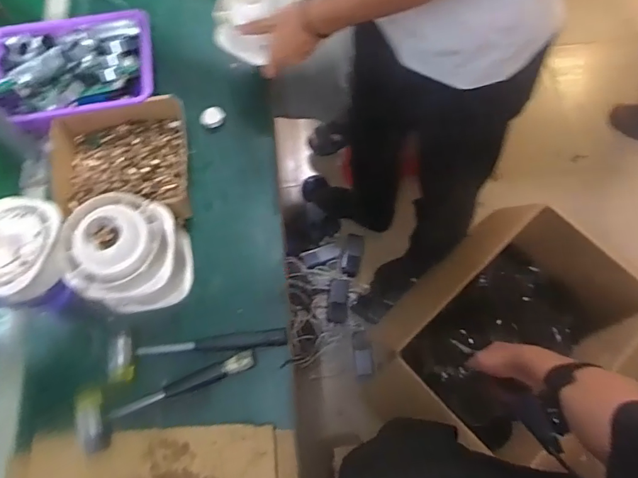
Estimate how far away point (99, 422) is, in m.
0.634
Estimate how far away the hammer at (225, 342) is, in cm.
66.6
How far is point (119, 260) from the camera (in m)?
0.588
